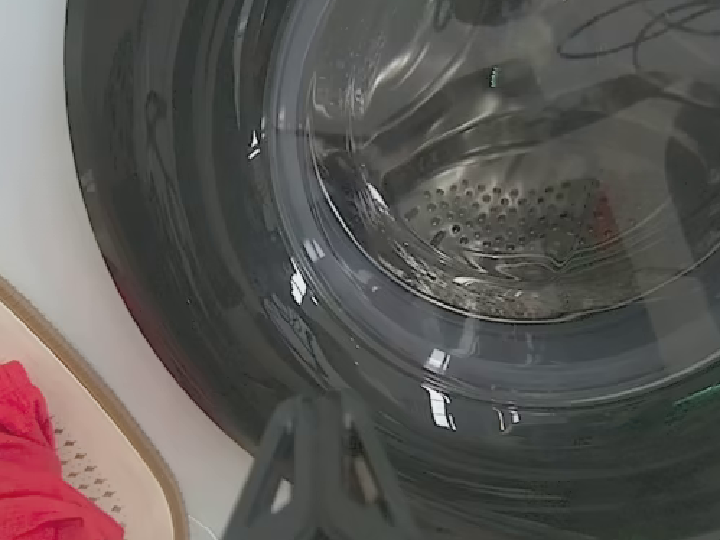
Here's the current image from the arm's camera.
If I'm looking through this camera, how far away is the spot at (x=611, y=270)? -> 37.5 centimetres
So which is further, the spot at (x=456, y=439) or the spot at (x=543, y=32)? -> the spot at (x=456, y=439)
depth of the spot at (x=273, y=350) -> 38.1 centimetres
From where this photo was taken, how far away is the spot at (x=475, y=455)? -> 39.5 centimetres
